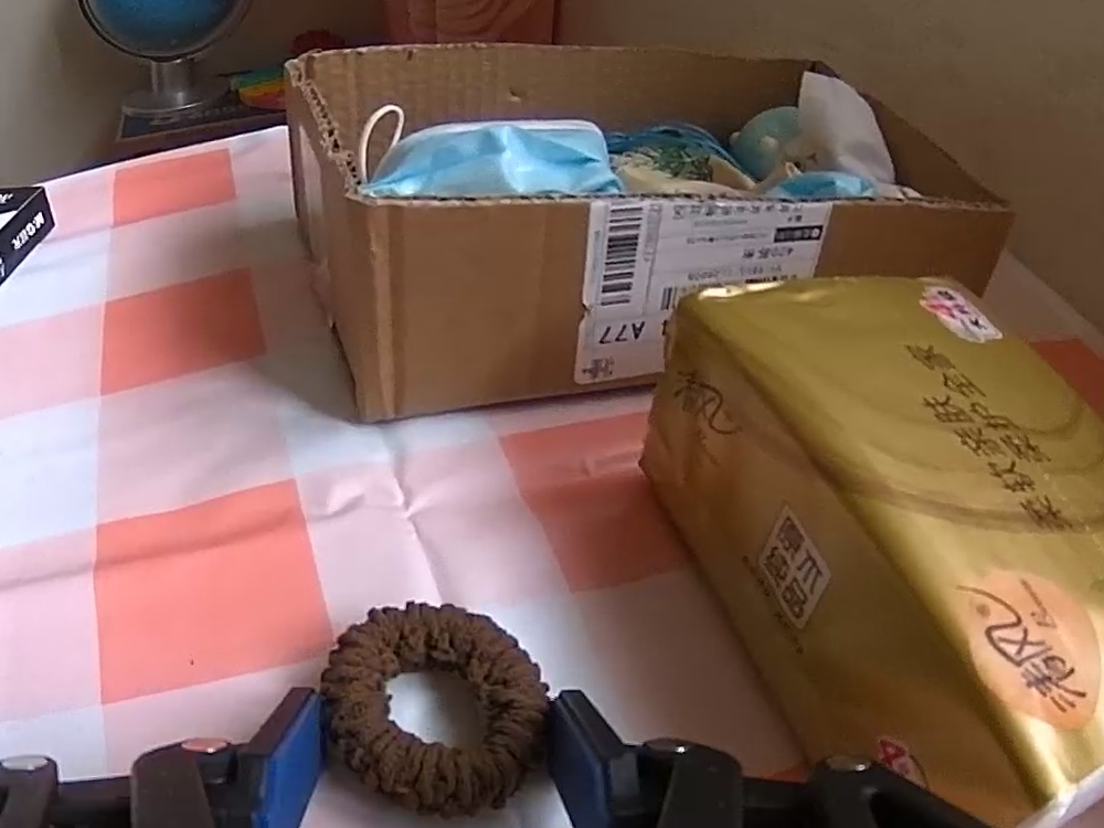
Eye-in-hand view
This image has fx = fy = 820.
Prompt: If you scanned the image starting at its left edge, which would you reach last, the brown scrunchie or the gold tissue pack?
Response: The gold tissue pack

Prompt: To keep a tool well away from the gold tissue pack, on which side of the brown scrunchie should it wait, left or right in the image?
Response: Left

